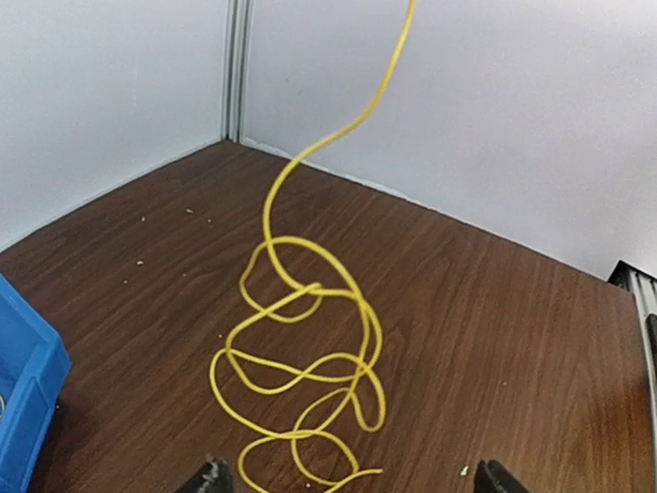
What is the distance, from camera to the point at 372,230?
0.512 meters

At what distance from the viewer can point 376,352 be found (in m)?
0.344

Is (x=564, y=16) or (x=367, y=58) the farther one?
(x=367, y=58)

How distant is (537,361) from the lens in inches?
13.96

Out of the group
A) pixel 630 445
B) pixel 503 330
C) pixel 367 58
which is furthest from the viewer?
pixel 367 58

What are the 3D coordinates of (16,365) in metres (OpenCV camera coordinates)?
(-0.237, 0.085, 0.245)

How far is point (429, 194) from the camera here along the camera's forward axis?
631 millimetres

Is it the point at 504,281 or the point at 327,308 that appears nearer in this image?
the point at 327,308

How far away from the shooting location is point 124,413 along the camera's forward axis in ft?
0.863

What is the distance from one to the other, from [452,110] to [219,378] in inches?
18.49

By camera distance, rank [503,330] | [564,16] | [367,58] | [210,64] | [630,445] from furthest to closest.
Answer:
[210,64]
[367,58]
[564,16]
[503,330]
[630,445]

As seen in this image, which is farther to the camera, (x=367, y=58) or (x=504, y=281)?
(x=367, y=58)

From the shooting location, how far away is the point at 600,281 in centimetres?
48.8

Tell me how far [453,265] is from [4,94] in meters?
0.564

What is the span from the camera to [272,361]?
0.326 m

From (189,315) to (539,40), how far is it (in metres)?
0.529

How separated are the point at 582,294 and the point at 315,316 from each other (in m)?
0.343

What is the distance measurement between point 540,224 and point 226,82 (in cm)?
57.4

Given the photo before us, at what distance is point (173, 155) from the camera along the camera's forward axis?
654 millimetres

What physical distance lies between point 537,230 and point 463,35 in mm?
303

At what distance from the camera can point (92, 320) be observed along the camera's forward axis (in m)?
0.331

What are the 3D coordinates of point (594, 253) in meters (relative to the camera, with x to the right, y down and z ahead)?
(0.401, 0.007, 0.540)

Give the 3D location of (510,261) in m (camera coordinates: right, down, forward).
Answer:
(0.233, 0.017, 0.498)
